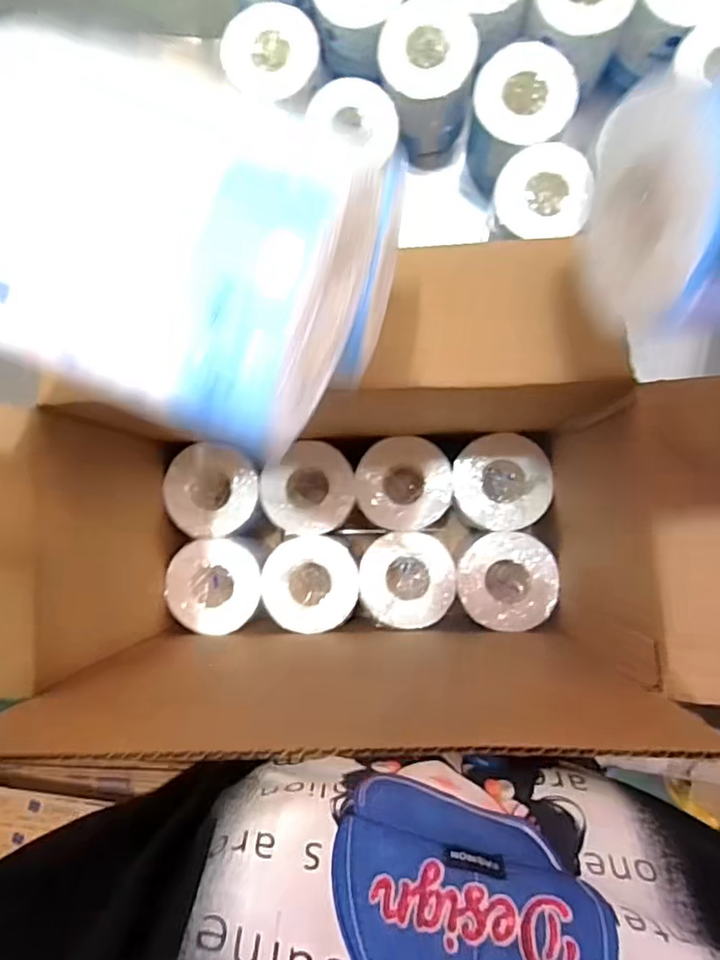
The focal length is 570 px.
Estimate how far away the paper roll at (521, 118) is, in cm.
61.9
